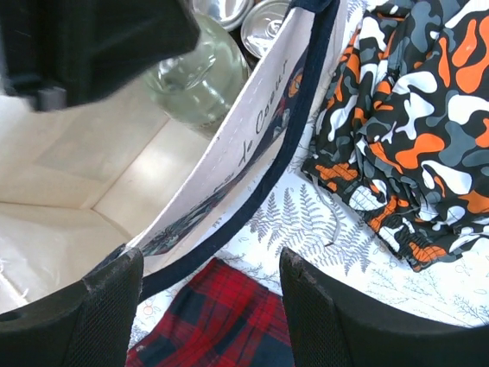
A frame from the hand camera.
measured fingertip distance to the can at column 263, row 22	0.215m
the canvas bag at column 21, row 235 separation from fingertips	0.179m
